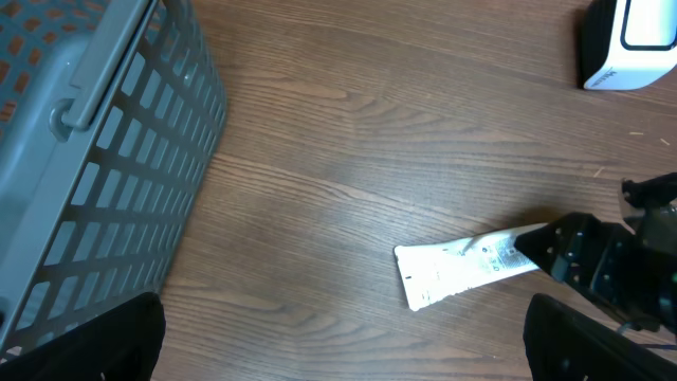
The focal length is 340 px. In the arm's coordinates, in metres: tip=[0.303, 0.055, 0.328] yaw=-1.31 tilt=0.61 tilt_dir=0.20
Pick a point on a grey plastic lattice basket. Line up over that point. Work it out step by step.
Grey plastic lattice basket: pixel (113, 91)
Where the gripper would land: (326, 260)
Offset right in the image: about -0.123 m
Offset up in the image: about 0.101 m
Image right, in the arm's axes = (cos(yaw), sin(yaw)) = (cos(-1.31), sin(-1.31)) = (0.258, -0.966)
Image up, in the arm's axes = (-sin(yaw), cos(yaw)) = (0.966, 0.258)
Move = offset right * image right + offset up * image up = -0.123 * (0.258, -0.966) + 0.101 * (0.966, 0.258) = (0.066, 0.145) m
Goal = tip + move = (0.303, 0.055) + (0.066, 0.145) = (0.369, 0.200) m
Length of the move = sqrt(0.066^2 + 0.145^2) = 0.159 m
Lined up already (within 0.02 m)? 0.159 >= 0.02, so no
